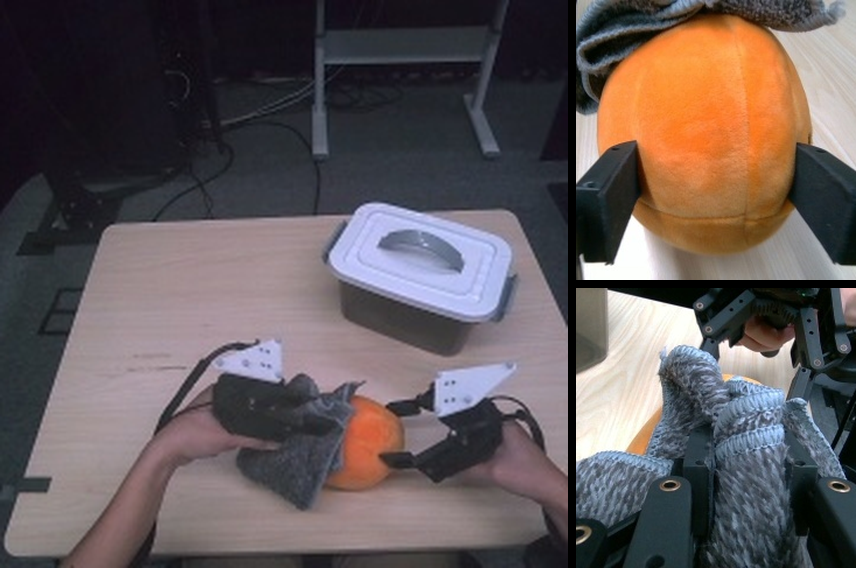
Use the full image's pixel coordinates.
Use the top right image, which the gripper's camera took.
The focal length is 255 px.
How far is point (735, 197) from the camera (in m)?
0.082
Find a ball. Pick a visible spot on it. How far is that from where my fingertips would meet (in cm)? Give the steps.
Where the fingertips would meet: pixel (709, 154), depth ≈ 11.2 cm
Ball: pixel (704, 117), depth ≈ 8.2 cm
Forward = object depth − fingertip depth = 8.2 − 11.2 = -3.0 cm
Right of the fingertips ≈ -0.4 cm
Down from the fingertips ≈ -1.4 cm
Distance = √(forward² + right² + down²) = √((-3.0)² + (-0.4)² + (-1.4)²) = 3.3 cm
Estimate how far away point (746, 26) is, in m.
0.091
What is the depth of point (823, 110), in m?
0.230
